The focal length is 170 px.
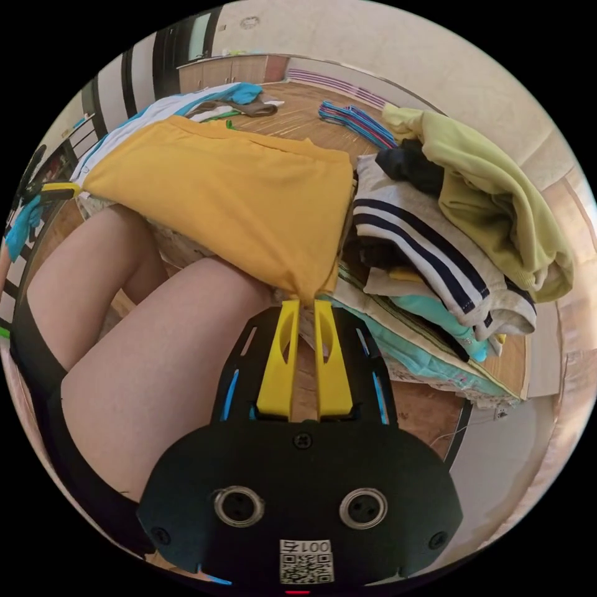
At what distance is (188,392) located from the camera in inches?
4.57

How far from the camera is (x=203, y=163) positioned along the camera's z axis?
0.686ft

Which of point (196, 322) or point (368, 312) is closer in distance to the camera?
point (196, 322)

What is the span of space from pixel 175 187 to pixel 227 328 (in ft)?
0.76

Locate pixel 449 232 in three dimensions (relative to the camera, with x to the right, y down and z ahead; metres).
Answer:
(0.139, -0.065, 0.118)

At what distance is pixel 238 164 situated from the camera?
224 mm

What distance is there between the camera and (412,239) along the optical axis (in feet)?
0.42

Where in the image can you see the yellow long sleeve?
(230, 193)

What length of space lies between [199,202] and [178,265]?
0.27 m

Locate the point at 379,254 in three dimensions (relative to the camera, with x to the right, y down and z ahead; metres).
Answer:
(0.079, -0.049, 0.159)

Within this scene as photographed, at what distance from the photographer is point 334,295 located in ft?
0.76

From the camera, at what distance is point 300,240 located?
0.652 ft

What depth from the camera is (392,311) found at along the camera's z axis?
0.819 ft

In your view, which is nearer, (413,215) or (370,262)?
(413,215)

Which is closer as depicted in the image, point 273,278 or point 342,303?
point 273,278

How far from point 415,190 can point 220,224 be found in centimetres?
23.1

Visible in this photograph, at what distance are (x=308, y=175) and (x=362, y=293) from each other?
210 millimetres

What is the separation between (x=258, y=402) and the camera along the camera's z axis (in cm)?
6.1
